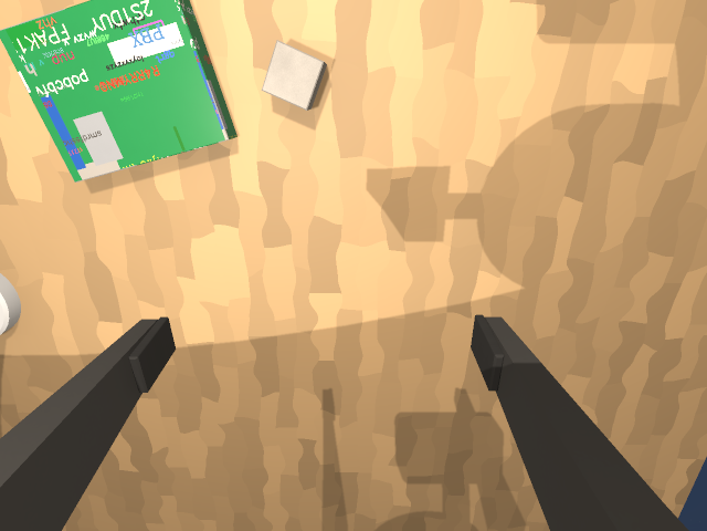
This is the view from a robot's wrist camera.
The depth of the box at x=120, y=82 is 337 millimetres.
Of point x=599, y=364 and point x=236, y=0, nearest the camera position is point x=236, y=0.
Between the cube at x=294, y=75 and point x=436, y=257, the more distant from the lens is point x=436, y=257.
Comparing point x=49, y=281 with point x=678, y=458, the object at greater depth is point x=678, y=458.
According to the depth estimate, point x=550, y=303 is 448 millimetres from the camera.
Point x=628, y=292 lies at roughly 442 millimetres from the camera.
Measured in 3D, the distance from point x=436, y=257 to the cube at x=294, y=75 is 220 millimetres.
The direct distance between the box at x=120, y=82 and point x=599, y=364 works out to 565 millimetres.
